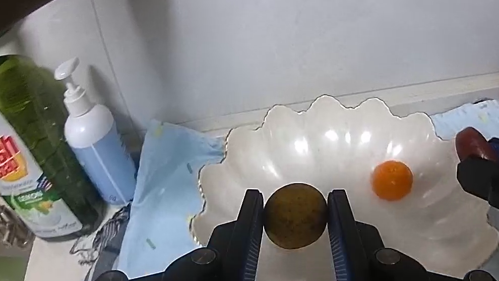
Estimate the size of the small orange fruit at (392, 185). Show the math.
Actual span ≈ 4.3 cm
Edges: (392, 160), (392, 200)
Apparent span = 200 - 160 = 40 px
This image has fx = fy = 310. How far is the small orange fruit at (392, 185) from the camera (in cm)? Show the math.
Depth = focal length · actual span / apparent span = 310 · 4.3 / 40 = 33.3 cm
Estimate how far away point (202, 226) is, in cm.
24.3
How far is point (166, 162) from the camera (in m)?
0.346
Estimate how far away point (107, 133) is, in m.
0.277
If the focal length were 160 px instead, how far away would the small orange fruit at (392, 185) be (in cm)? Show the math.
Depth = focal length · actual span / apparent span = 160 · 4.3 / 40 = 17.2 cm
